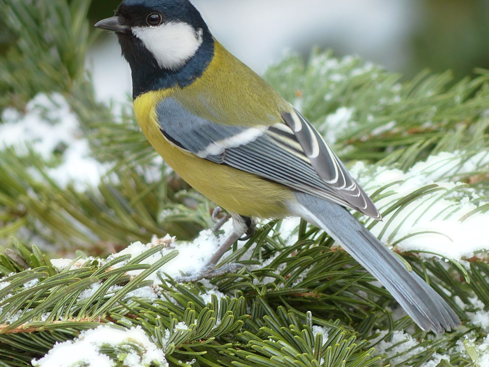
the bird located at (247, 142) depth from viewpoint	21 cm
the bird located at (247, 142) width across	5 cm
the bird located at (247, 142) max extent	13 cm
